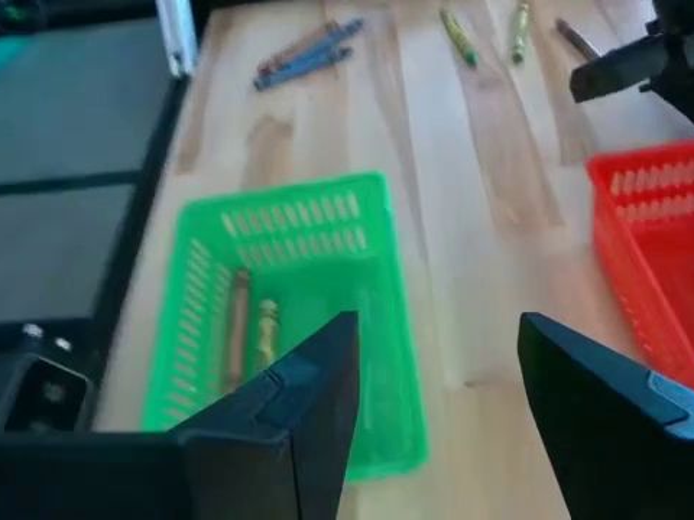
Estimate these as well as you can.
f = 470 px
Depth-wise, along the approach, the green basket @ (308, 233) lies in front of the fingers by 166 millimeters.
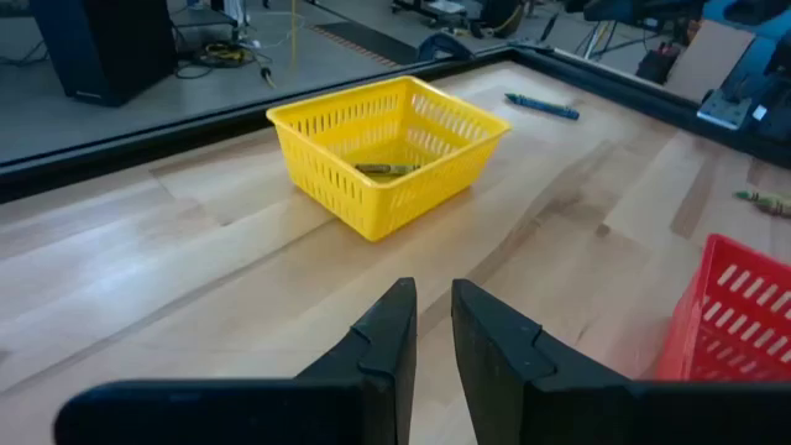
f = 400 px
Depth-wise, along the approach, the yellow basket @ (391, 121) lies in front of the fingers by 276 millimeters.
